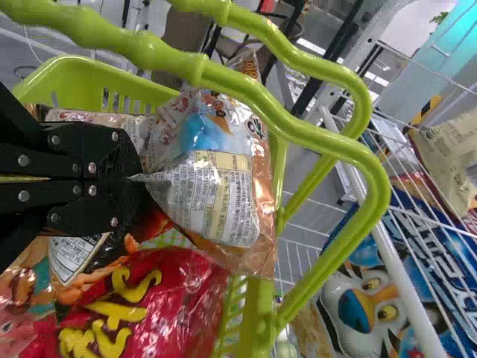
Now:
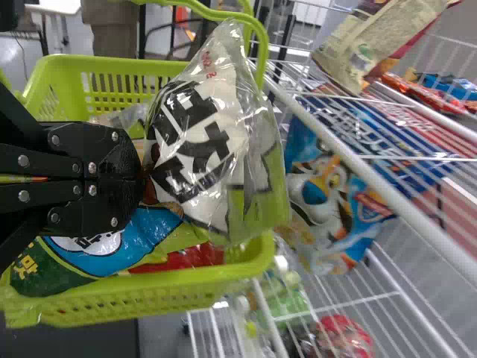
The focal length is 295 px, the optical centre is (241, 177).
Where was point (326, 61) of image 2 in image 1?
[430, 154]
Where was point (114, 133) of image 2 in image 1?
on the gripper
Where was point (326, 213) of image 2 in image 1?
[362, 348]
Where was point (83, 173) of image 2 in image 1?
on the gripper
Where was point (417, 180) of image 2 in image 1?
out of view
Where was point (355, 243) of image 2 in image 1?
out of view
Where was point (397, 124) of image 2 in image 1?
out of view
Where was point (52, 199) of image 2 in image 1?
on the gripper
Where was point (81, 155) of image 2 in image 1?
on the gripper
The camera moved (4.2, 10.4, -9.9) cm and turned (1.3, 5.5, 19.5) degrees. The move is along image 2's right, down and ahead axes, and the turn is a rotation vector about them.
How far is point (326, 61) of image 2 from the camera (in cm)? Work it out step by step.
Same point in image 1: (430, 154)
Lens distortion: small
Without the rotation = (430, 154) rotated by (-1.3, -5.5, -19.5) degrees = (376, 108)
Disparity in x = 376 − 326 = 50 px
Pixels from centre = 376 − 241 = 135 px
Depth = (focal length × move right − pixels from centre × move ahead) ÷ disparity = (295 × 4.2 − 135 × (-9.9)) ÷ 50 = (1239 − (-1336.5)) ÷ 50 = 2575.5 ÷ 50 = 51.5 cm
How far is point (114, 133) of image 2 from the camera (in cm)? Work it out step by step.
Same point in image 1: it moves with the camera, so can't triangulate
Depth by eye ≈ 15.5 cm
